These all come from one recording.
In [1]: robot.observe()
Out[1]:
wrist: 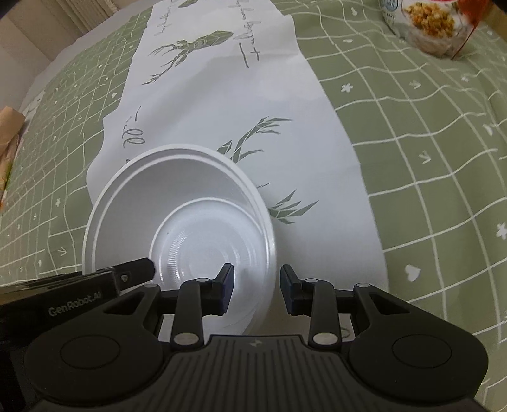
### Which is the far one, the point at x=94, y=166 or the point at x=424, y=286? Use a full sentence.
Of the point at x=94, y=166 and the point at x=424, y=286, the one with the larger depth is the point at x=94, y=166.

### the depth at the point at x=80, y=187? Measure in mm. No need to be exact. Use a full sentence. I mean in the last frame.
In camera coordinates, the point at x=80, y=187 has a depth of 237 mm.

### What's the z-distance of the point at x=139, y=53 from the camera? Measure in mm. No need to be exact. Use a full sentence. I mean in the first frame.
The camera sees the point at x=139, y=53 at a depth of 357 mm.

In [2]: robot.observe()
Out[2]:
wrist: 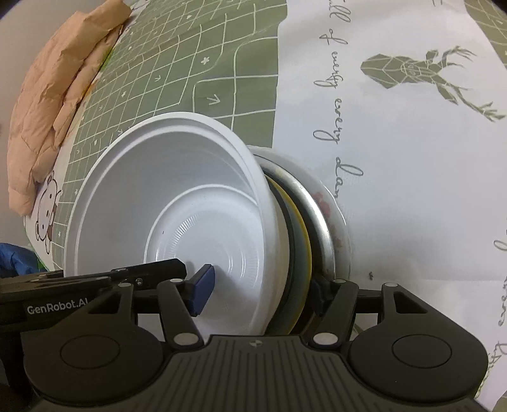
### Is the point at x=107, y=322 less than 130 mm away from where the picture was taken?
Yes.

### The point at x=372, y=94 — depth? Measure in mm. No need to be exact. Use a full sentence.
Relative to the camera, the point at x=372, y=94 sits at a depth of 185 mm.

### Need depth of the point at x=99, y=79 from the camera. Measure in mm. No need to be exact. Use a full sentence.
Relative to the camera, the point at x=99, y=79 sits at a depth of 460 mm.

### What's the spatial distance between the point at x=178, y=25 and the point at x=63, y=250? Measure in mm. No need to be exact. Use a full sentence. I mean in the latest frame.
A string stretched from the point at x=178, y=25 to the point at x=63, y=250 would measure 525 mm.

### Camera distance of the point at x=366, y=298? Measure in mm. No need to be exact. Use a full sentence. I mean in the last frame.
The point at x=366, y=298 lies at roughly 83 mm from the camera.

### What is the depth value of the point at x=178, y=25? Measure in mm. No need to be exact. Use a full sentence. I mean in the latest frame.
The z-distance from the camera to the point at x=178, y=25 is 351 mm.

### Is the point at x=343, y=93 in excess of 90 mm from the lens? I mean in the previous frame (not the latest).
Yes.

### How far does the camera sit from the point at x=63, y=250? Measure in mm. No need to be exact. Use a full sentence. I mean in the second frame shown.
The camera sees the point at x=63, y=250 at a depth of 368 mm.

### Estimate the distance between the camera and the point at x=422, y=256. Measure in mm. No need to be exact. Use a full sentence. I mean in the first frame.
The distance from the camera to the point at x=422, y=256 comes out to 160 mm.

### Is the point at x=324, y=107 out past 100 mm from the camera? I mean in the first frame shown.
Yes.

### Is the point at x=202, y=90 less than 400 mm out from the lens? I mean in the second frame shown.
Yes.

